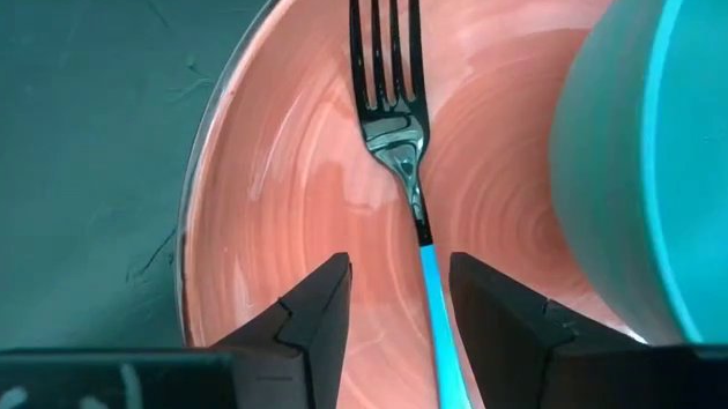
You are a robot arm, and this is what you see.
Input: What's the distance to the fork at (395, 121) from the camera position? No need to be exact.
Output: 136 mm
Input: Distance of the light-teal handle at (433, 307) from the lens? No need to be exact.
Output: 139 mm
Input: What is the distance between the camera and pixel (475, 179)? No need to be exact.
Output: 146 mm
